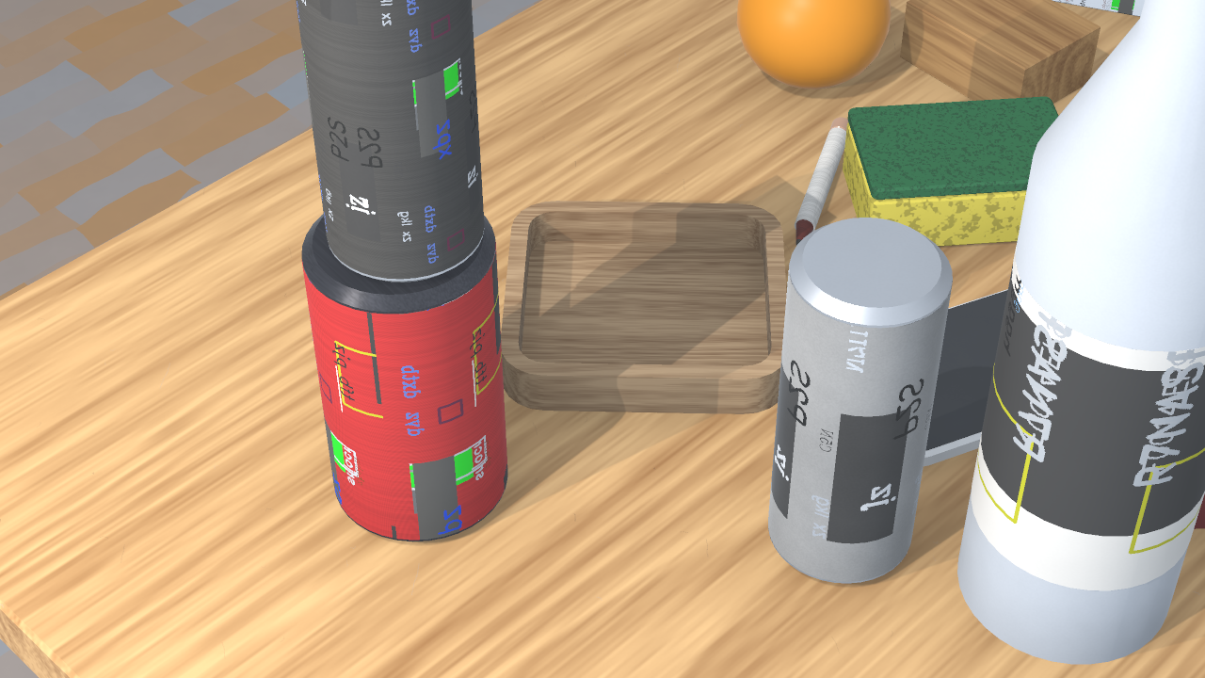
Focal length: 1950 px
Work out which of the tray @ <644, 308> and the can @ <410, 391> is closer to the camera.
the can
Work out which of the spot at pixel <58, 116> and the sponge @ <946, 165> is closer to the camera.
the sponge @ <946, 165>
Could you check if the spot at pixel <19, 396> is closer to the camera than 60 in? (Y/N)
Y
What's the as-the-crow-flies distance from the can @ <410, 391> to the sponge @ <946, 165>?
11.2 in
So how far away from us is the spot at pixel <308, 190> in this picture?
34.4 in
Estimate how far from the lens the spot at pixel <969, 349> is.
30.9 in
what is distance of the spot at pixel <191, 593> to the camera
27.7 in
